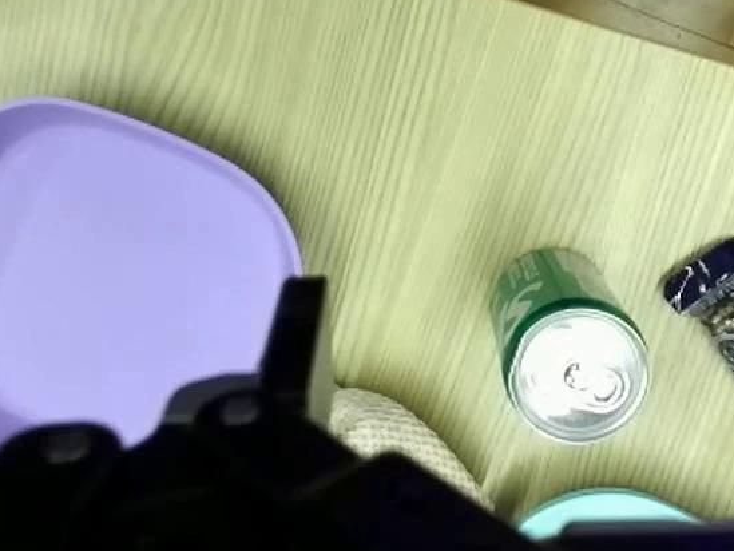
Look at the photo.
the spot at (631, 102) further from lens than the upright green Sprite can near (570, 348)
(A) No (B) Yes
(B) Yes
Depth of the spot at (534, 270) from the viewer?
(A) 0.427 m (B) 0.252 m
(A) 0.427 m
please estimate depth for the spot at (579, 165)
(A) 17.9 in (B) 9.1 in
(A) 17.9 in
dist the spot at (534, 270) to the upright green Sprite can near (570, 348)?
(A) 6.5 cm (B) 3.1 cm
(A) 6.5 cm
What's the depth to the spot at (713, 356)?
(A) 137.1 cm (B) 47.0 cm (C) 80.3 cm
(B) 47.0 cm
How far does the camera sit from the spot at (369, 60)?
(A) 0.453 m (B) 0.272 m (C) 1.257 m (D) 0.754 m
(A) 0.453 m
